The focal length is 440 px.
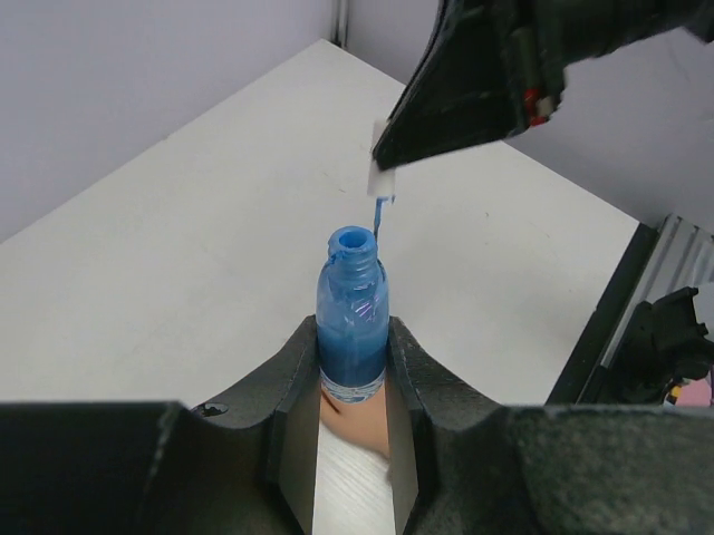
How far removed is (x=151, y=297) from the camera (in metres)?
0.571

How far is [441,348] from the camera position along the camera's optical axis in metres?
0.580

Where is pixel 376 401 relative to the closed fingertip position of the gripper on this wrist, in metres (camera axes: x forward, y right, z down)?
(0.354, 0.021, 0.130)

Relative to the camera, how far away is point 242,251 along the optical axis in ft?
2.035

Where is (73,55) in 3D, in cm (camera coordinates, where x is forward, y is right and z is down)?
(52.6, -34.9, -26.6)

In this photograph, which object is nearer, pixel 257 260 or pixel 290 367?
pixel 290 367

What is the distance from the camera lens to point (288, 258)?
2.044 feet

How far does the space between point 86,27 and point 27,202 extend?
242mm

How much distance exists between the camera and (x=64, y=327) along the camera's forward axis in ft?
1.768

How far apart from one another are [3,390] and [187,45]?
0.521m

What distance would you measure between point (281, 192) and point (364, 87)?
298 mm

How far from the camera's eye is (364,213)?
67.7 centimetres

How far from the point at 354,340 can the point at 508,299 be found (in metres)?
0.557

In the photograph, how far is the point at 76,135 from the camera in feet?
1.924

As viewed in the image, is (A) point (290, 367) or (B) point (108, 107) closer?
(A) point (290, 367)

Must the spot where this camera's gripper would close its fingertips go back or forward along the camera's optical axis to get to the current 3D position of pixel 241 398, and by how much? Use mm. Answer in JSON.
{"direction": "back", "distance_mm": 69}

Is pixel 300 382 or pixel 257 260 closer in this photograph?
pixel 300 382

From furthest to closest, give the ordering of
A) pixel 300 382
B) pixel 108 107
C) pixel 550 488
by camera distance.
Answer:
pixel 108 107 > pixel 300 382 > pixel 550 488

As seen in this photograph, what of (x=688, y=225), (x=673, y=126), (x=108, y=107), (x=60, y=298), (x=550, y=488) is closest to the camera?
(x=550, y=488)

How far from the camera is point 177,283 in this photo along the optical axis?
58.5cm

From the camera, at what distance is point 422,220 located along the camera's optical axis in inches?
26.86

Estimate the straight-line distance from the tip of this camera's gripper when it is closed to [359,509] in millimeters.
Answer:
405

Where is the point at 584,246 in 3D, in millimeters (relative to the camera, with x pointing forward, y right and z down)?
(691, 356, -43)

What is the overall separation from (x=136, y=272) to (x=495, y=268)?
508 mm

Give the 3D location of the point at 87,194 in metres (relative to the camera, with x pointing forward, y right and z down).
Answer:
(0.638, -0.401, -0.117)

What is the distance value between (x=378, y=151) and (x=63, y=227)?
56.0 centimetres

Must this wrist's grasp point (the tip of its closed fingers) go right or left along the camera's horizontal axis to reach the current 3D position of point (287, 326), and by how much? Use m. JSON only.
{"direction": "left", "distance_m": 0.093}
